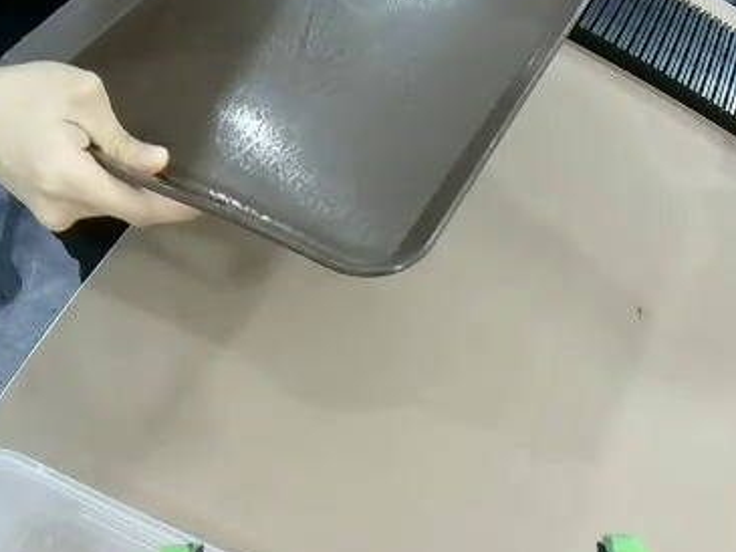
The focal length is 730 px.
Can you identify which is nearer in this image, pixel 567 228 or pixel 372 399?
pixel 372 399

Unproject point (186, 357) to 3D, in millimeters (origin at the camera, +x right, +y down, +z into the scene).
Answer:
(-134, 59, 523)

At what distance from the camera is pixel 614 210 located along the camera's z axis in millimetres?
656

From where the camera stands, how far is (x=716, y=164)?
714 millimetres

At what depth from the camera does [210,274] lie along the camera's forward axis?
22.02 inches

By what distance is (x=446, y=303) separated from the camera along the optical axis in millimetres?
577

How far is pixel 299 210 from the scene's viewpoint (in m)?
0.41

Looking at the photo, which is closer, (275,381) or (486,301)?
(275,381)

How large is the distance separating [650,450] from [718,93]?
0.44 meters

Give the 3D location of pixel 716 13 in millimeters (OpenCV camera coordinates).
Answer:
(456, -357, 847)

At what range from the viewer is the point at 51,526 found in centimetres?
44.3

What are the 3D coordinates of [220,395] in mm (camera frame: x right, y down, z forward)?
(-107, 85, 512)

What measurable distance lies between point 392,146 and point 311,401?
0.645 ft

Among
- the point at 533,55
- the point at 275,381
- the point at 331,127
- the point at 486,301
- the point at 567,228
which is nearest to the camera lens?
the point at 331,127

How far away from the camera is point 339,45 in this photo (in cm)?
48.2

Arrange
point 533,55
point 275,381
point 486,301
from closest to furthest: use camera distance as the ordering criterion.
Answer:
point 533,55 < point 275,381 < point 486,301

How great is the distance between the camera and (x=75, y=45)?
1.520 ft

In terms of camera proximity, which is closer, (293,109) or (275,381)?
(293,109)

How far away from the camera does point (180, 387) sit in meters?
0.51

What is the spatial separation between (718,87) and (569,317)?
0.38m

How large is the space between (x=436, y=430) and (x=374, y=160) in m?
0.21

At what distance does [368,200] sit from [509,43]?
0.571ft

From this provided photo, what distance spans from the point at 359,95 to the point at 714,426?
397mm
